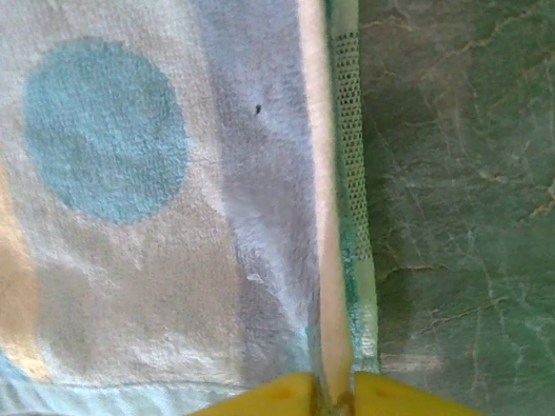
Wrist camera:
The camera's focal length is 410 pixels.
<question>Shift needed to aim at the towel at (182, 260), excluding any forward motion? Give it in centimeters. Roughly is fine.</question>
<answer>4 centimeters to the left, 2 centimeters up</answer>
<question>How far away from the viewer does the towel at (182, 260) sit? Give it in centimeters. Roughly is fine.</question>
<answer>Around 11 centimeters</answer>
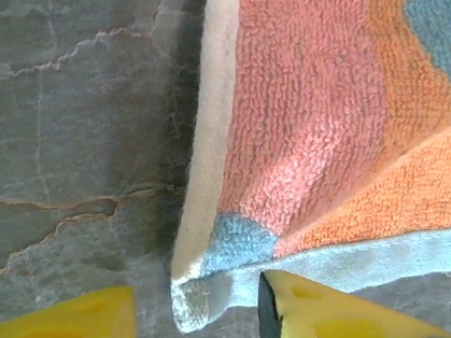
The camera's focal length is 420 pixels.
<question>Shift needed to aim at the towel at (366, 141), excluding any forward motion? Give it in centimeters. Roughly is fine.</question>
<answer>4 centimeters to the right, 3 centimeters up</answer>
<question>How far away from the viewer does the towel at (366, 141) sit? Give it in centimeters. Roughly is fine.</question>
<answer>Around 9 centimeters</answer>
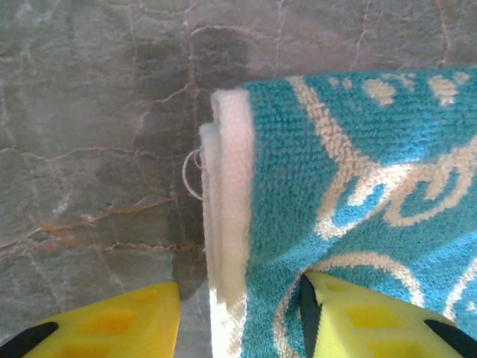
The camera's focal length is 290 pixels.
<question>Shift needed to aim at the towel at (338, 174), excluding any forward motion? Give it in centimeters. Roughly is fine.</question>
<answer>3 centimeters to the right, 4 centimeters up</answer>
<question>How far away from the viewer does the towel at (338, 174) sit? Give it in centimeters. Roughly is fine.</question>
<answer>Around 8 centimeters</answer>
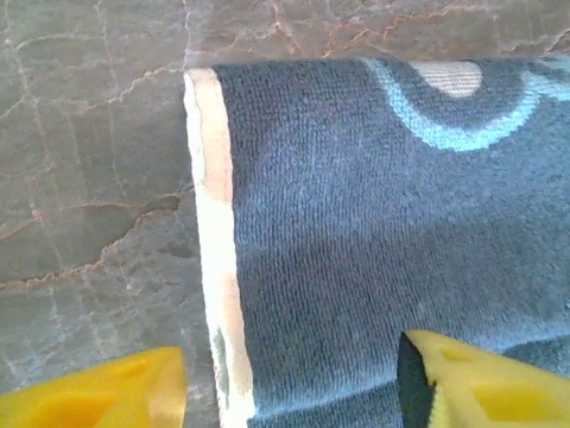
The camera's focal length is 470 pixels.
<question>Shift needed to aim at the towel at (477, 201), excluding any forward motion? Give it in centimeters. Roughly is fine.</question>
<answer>6 centimeters to the right, 0 centimeters up</answer>
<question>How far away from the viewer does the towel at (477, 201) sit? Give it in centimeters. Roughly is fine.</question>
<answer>Around 14 centimeters</answer>
